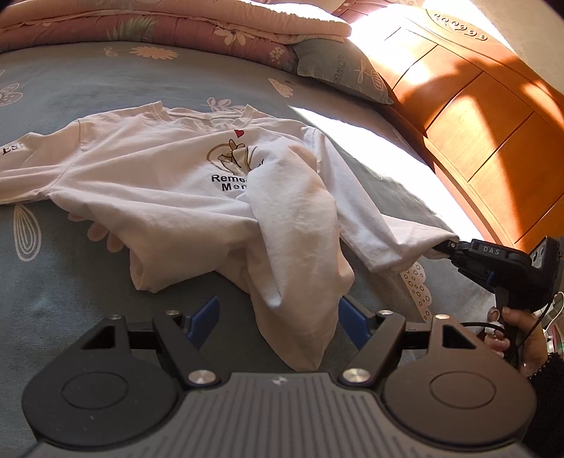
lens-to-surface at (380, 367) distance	6.5 cm
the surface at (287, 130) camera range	49.3 cm
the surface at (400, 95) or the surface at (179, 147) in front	the surface at (179, 147)
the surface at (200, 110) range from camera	44.5 cm
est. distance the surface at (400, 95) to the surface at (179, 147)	98.5 cm
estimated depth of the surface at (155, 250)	18.4 cm
